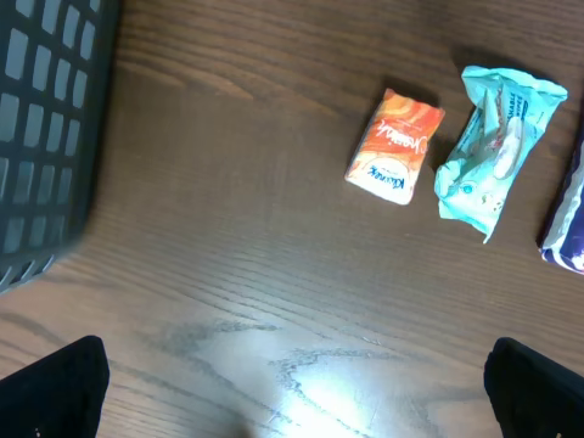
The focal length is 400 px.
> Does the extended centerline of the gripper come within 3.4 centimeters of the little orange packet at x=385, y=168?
no
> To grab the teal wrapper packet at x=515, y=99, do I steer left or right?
right
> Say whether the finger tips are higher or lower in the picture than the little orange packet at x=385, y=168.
lower
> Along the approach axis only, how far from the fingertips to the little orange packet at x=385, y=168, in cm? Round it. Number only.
20
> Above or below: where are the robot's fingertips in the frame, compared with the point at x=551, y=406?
above
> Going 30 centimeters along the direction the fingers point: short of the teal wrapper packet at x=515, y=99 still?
no
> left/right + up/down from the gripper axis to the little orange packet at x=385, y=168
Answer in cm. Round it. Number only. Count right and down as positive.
7, 2
